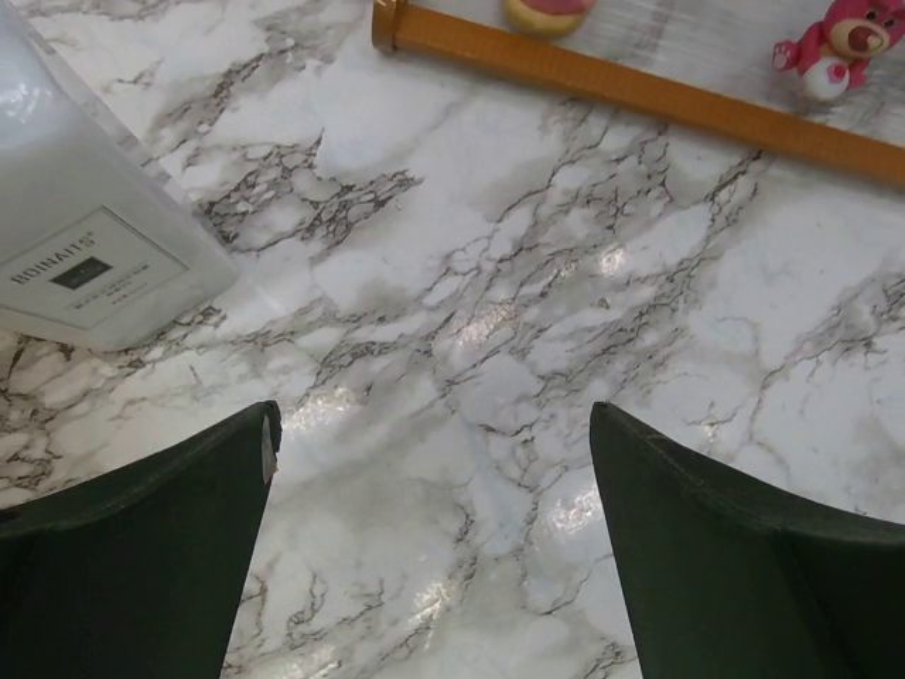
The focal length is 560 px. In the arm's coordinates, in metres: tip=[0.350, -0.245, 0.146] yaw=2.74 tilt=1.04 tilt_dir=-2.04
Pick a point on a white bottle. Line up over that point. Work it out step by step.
White bottle: at (105, 258)
Going straight down, the gripper lands at: (412, 425)
Error right in the picture ≈ -0.107 m
Error up in the picture ≈ 0.053 m
Picture right, in the arm's axes = (cos(yaw), sin(yaw)) = (cos(2.74), sin(2.74)) = (-0.920, 0.391)
Picture up, in the arm's axes = (-sin(yaw), cos(yaw)) = (-0.391, -0.920)
Move = error right · picture right + error up · picture up = -0.107 · (-0.920, 0.391) + 0.053 · (-0.391, -0.920) = (0.078, -0.091) m
Target = tip + move = (0.350, -0.245) + (0.078, -0.091) = (0.428, -0.336) m
Distance to move = √(0.078² + (-0.091)²) = 0.120 m
Lined up already (within 0.02 m)? 0.120 ≥ 0.02, so no
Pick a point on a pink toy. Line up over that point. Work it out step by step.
Pink toy: at (830, 57)
Going straight down, the gripper lands at: (412, 425)
Error right in the picture ≈ 0.211 m
Error up in the picture ≈ 0.189 m
Picture right, in the arm's axes = (cos(yaw), sin(yaw)) = (cos(2.74), sin(2.74)) = (-0.920, 0.391)
Picture up, in the arm's axes = (-sin(yaw), cos(yaw)) = (-0.391, -0.920)
Move = error right · picture right + error up · picture up = 0.211 · (-0.920, 0.391) + 0.189 · (-0.391, -0.920) = (-0.268, -0.091) m
Target = tip + move = (0.350, -0.245) + (-0.268, -0.091) = (0.082, -0.336) m
Distance to move = √((-0.268)² + (-0.091)²) = 0.283 m
Lined up already (within 0.02 m)? 0.283 ≥ 0.02, so no
